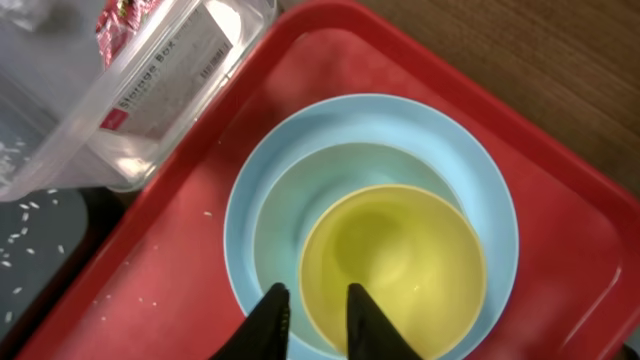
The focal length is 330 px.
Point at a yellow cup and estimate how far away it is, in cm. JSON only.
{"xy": [423, 295], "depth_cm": 14.9}
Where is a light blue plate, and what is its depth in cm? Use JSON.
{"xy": [374, 119], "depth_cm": 22.6}
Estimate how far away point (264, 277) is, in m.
0.213
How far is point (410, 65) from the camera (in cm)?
22.5
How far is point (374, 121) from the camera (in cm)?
22.6
